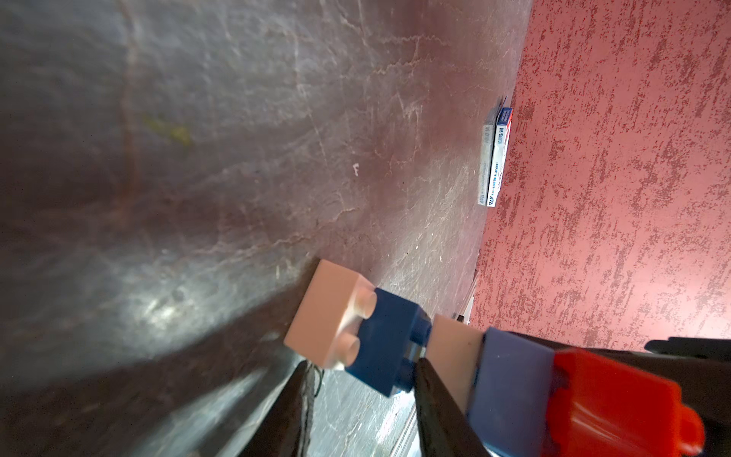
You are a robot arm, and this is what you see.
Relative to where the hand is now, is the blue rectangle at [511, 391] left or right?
Horizontally, the blue rectangle at [511, 391] is offset from the gripper to the right.
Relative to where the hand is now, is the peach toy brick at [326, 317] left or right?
Horizontally, the peach toy brick at [326, 317] is offset from the gripper to the left.
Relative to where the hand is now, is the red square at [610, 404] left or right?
Horizontally, the red square at [610, 404] is offset from the gripper to the right.
